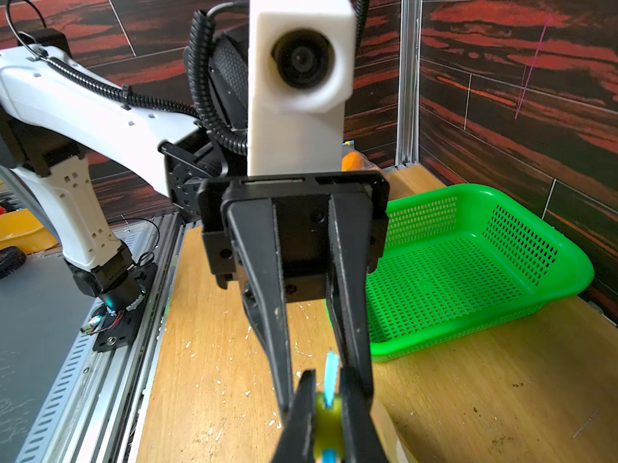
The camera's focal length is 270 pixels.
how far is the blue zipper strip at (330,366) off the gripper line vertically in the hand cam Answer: You need 0.7 cm up.
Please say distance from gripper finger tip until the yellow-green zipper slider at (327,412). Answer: Looks like 1.6 cm.
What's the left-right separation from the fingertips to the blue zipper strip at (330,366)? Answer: It's 0.3 cm to the right.
